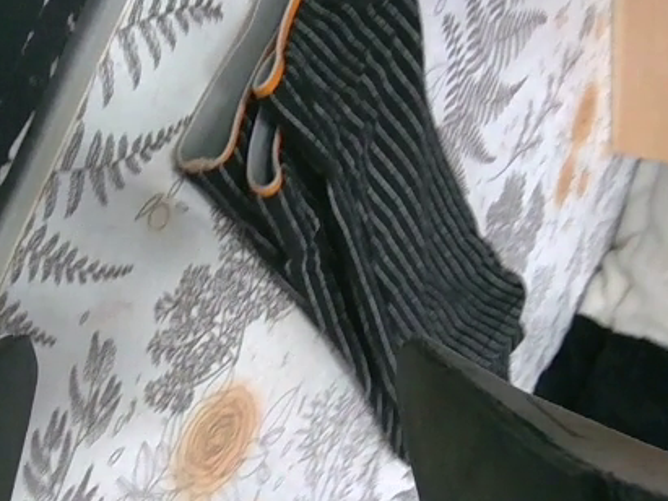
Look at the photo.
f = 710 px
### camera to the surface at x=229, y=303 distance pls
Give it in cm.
about 22.1 cm

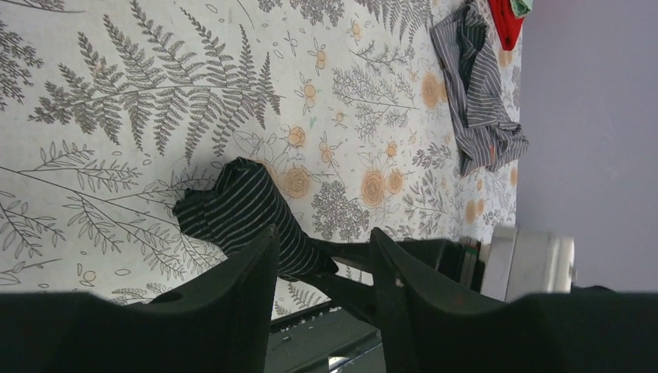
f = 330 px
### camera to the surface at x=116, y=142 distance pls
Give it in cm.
about 19.5 cm

